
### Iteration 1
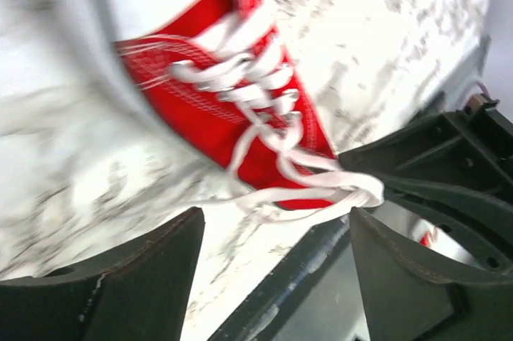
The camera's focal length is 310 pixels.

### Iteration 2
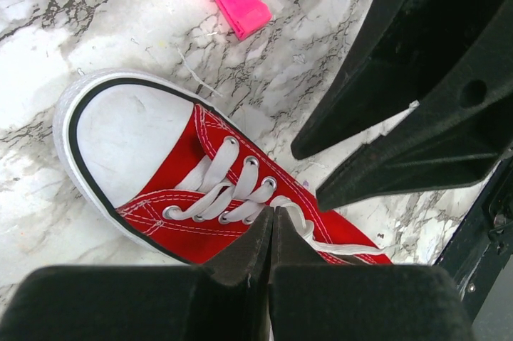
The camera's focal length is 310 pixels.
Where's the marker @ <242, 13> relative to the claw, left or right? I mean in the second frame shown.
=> The marker @ <242, 13>? left.
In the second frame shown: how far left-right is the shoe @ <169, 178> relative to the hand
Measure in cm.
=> About 5.5 cm to the left.
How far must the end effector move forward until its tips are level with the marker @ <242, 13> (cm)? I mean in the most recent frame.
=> The marker @ <242, 13> is 13.0 cm ahead.
